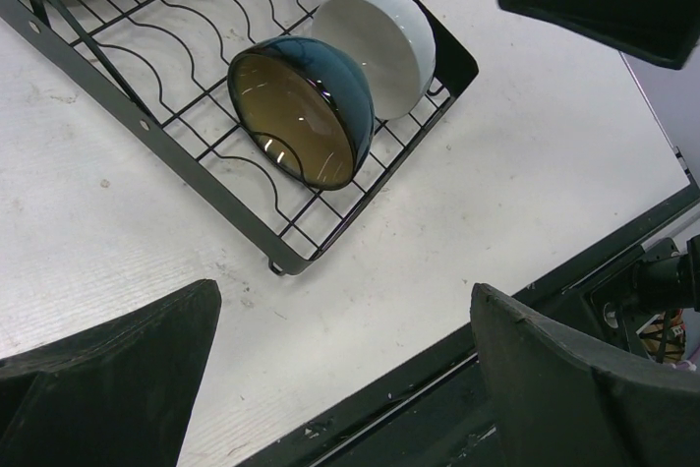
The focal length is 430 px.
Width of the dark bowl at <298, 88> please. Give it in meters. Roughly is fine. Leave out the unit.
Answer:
0.11
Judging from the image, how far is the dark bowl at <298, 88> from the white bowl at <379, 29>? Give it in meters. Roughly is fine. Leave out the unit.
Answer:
0.10
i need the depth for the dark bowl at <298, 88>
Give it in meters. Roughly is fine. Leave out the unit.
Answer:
0.29
